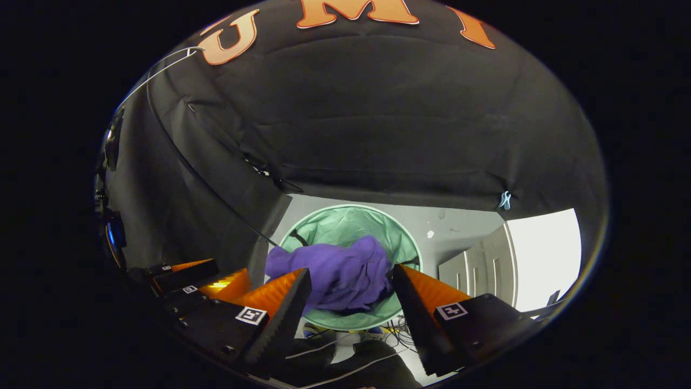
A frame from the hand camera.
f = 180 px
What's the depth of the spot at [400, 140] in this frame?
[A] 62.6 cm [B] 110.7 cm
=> A
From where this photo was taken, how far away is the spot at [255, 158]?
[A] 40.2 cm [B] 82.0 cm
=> B
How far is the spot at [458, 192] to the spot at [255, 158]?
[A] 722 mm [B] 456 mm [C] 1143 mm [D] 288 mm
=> C
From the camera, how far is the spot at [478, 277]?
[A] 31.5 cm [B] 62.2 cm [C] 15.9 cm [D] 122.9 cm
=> A
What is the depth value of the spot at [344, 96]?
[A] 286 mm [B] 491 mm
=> B
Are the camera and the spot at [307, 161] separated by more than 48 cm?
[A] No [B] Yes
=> B
